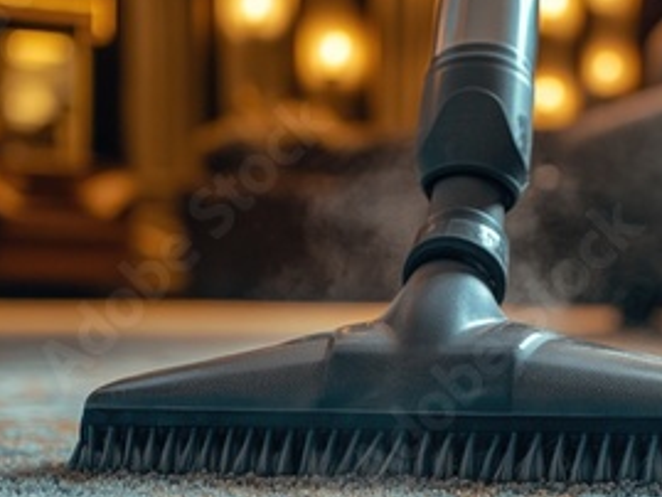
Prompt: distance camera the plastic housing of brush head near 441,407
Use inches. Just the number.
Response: 26.8

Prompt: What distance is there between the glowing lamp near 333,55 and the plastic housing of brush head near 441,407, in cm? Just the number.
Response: 346.3

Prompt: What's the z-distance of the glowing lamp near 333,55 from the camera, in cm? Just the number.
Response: 404.9

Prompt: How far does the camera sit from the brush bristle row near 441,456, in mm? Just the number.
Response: 685

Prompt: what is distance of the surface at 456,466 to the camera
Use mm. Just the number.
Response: 689

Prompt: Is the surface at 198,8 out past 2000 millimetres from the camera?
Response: Yes

